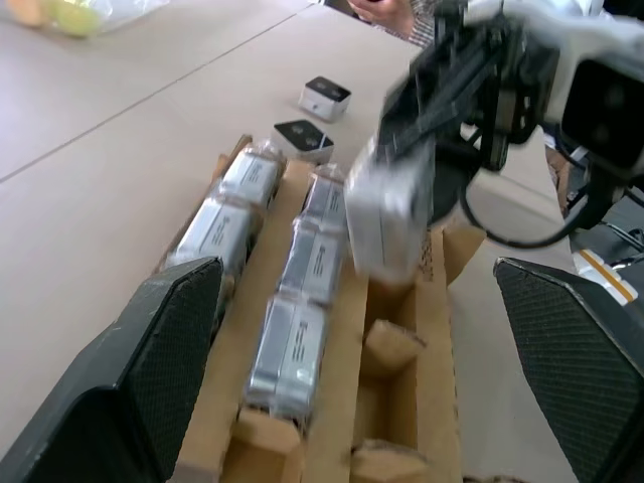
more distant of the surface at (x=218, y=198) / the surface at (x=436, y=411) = surface at (x=218, y=198)
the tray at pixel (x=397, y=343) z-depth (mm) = 177
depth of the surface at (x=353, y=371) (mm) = 164
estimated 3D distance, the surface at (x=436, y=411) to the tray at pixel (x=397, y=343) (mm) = 31
